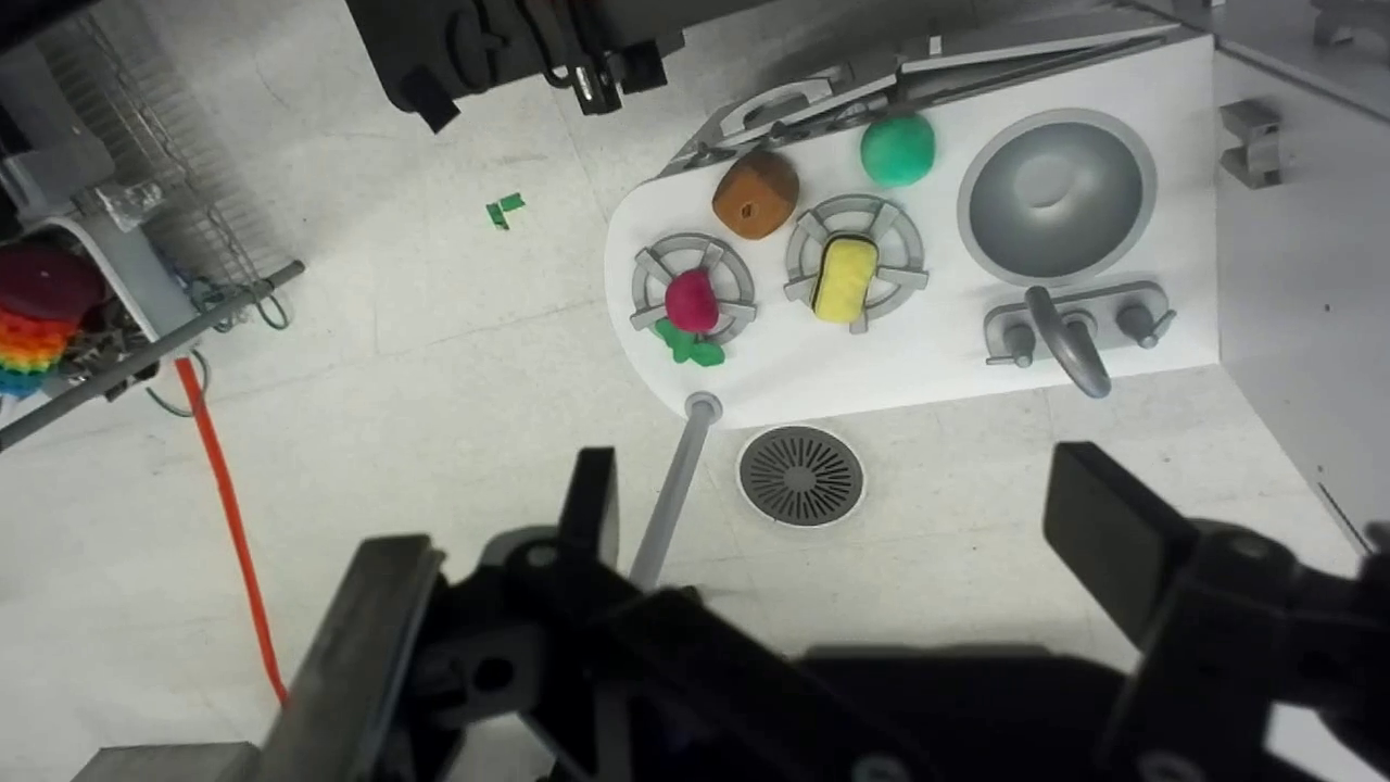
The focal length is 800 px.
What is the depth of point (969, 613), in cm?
165.7
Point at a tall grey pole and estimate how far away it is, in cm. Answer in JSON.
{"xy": [674, 488], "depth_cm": 83.6}
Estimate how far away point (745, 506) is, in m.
1.652
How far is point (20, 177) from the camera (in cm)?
121.8
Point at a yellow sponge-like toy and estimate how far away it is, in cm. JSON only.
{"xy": [844, 280], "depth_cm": 75.8}
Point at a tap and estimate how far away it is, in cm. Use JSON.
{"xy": [1069, 342], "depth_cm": 62.0}
